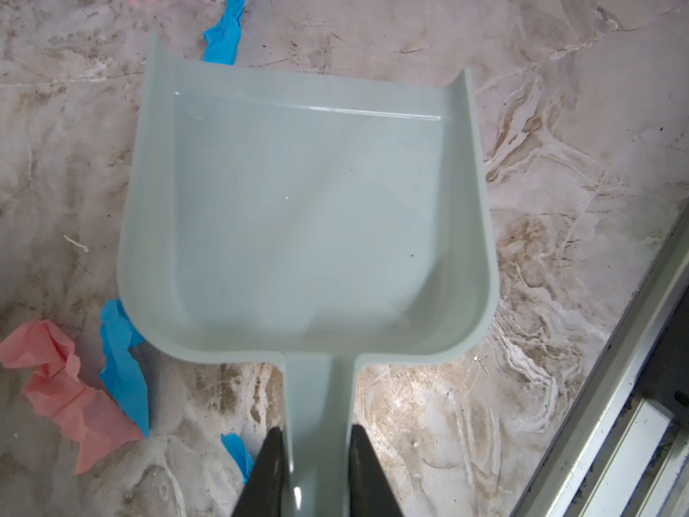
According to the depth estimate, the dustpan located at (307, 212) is 0.125 metres from the camera.
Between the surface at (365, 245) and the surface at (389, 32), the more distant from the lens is the surface at (389, 32).
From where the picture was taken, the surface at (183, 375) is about 0.174 metres away.
